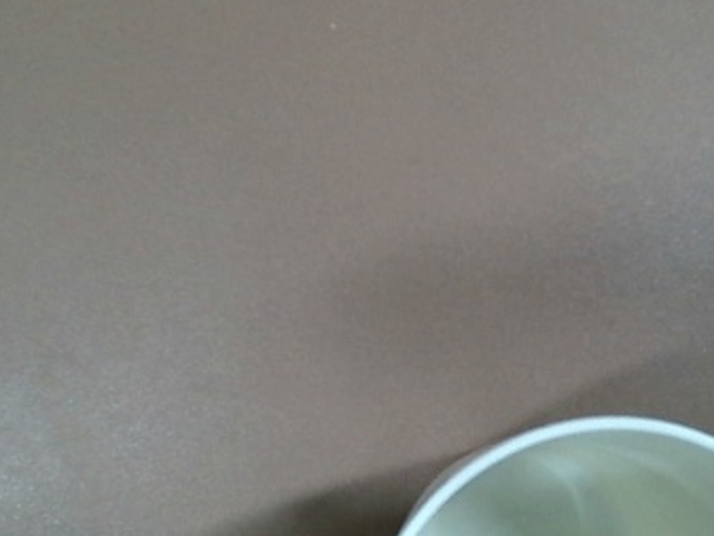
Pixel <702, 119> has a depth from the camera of 8.1 inches.
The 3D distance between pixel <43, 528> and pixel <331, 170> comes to 4.3 inches.
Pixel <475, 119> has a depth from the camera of 8.2 inches.
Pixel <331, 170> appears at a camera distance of 8.1 inches.
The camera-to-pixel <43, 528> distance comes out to 7.8 inches.
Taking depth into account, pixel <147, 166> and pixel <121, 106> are 0.6 inches apart.
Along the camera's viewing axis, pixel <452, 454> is 7.8 inches out.
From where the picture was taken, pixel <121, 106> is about 8.3 inches away.
